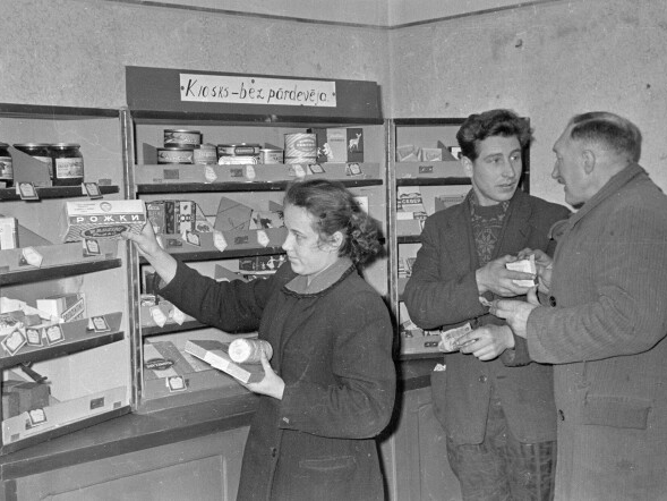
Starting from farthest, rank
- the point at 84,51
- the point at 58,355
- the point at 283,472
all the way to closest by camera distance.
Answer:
the point at 84,51 → the point at 58,355 → the point at 283,472

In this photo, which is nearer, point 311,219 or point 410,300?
point 311,219

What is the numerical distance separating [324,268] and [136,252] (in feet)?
3.38

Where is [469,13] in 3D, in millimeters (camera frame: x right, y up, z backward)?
(754, 1316, -4788)

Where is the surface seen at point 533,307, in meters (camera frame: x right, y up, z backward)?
(0.69, -0.20, -2.99)

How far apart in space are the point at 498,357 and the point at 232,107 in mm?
1583

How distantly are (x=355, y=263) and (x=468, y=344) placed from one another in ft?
2.08

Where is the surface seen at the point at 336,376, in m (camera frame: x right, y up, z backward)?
(0.01, -0.39, -2.66)

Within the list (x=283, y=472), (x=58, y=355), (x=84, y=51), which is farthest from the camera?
(x=84, y=51)

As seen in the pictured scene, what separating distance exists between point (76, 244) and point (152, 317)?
479mm

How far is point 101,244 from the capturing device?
3.39 metres

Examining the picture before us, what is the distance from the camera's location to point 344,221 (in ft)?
9.01

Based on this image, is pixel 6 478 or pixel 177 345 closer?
pixel 6 478

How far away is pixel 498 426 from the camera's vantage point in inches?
131

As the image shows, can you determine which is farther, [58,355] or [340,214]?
[58,355]

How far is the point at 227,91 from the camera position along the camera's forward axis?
3.80 meters

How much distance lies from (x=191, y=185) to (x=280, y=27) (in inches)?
55.4

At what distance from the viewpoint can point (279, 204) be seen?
4329 mm

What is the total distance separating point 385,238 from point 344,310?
164cm

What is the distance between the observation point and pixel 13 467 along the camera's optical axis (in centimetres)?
293

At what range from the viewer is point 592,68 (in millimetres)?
4260

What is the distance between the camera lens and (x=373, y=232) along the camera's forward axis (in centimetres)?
282

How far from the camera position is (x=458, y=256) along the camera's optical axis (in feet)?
11.4
